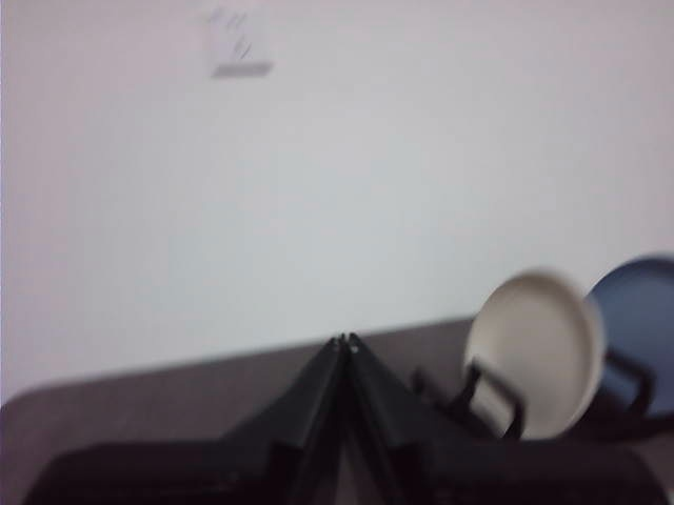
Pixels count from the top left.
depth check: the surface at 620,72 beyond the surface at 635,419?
yes

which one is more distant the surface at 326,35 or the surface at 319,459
surface at 326,35

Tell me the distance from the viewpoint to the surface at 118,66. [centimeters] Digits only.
67.6

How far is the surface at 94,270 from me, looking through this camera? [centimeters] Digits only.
72.0

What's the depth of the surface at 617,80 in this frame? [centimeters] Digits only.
87.9

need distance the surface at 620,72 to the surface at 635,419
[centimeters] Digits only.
65.5

